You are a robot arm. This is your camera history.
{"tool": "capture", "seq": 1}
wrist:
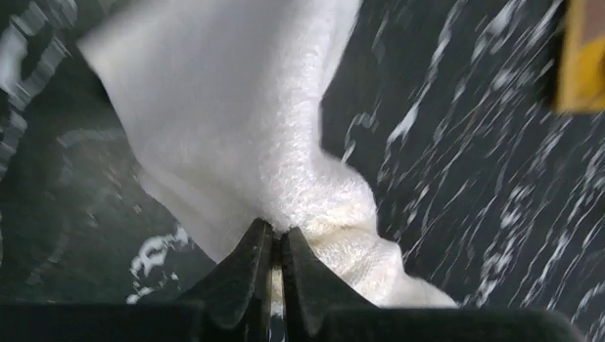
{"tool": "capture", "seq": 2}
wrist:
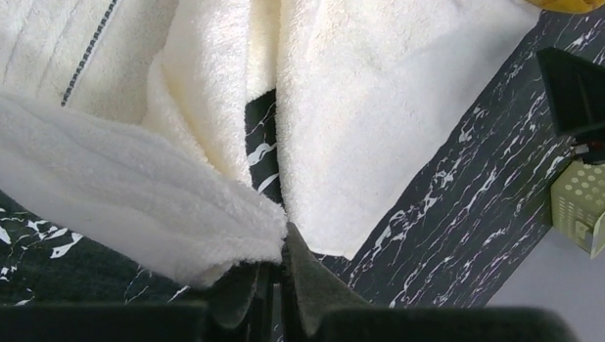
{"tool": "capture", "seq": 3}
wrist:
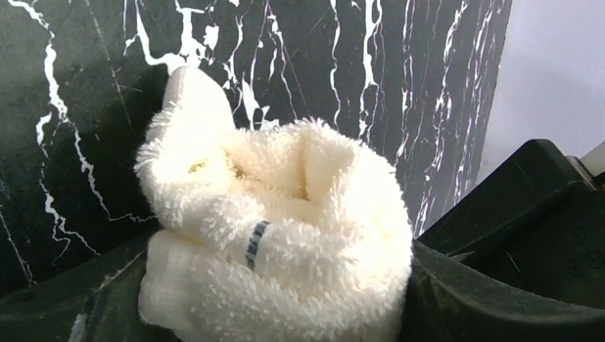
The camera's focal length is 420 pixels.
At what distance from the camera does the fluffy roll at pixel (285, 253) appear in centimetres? 8.5 centimeters
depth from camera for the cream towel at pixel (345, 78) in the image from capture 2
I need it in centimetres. 29.3 centimeters
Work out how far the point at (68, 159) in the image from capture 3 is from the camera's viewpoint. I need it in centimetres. 10.7 centimeters
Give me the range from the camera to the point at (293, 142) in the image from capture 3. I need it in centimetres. 10.5 centimeters
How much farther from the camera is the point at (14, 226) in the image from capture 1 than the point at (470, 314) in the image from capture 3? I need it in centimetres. 13.5 centimeters
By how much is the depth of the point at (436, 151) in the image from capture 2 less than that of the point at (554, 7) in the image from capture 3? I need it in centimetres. 12.2 centimeters
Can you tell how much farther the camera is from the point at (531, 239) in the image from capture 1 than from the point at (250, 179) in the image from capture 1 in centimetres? 31.8 centimeters
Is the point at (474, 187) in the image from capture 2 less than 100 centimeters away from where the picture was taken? yep
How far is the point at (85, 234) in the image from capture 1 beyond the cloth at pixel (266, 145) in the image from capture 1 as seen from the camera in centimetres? 8.0 centimeters
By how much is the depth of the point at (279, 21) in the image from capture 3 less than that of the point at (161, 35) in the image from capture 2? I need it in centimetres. 4.5 centimeters
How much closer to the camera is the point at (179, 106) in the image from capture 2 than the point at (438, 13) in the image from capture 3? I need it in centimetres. 11.2 centimeters
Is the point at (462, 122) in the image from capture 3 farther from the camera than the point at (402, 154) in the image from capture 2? yep
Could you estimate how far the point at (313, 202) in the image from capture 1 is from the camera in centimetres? 14.3 centimeters
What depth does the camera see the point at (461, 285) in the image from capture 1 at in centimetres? 42.7 centimeters
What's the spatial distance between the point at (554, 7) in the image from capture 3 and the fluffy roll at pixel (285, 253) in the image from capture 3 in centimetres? 61.1 centimeters
